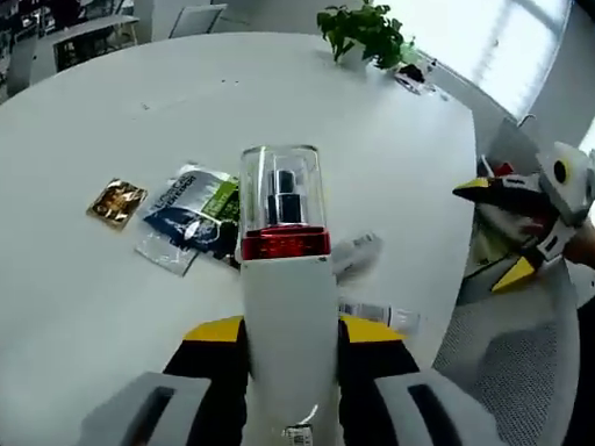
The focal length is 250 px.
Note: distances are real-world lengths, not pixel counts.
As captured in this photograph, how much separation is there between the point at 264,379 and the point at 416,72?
64.24 inches

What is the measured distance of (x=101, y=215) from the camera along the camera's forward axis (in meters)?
0.22

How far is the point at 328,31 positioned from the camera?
0.78m

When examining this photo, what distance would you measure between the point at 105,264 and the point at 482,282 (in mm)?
490

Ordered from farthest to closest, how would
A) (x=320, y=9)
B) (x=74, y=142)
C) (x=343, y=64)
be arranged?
(x=320, y=9), (x=343, y=64), (x=74, y=142)

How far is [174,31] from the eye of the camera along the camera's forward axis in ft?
2.41

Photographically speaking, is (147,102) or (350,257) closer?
(350,257)

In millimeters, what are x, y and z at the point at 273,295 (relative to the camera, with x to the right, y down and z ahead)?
(-9, 28, 90)

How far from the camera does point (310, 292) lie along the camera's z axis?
92 millimetres

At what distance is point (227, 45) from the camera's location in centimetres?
72.1

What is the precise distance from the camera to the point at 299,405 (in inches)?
3.22

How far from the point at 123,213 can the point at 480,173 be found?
1.77m

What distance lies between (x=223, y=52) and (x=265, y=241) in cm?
83.1

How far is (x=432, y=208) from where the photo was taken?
15.50 inches

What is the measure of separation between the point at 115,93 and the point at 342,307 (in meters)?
0.60

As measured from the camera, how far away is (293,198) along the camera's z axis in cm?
9.9

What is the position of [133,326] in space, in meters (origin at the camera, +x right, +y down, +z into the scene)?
(-0.147, 0.098, 0.172)

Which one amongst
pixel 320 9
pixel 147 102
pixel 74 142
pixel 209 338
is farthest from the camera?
pixel 320 9

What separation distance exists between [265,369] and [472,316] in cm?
33.4

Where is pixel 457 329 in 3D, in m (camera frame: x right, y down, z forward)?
(0.225, 0.151, 0.267)

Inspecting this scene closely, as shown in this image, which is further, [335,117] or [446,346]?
[335,117]

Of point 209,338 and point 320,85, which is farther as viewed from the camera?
point 320,85

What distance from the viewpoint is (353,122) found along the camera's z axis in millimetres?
510
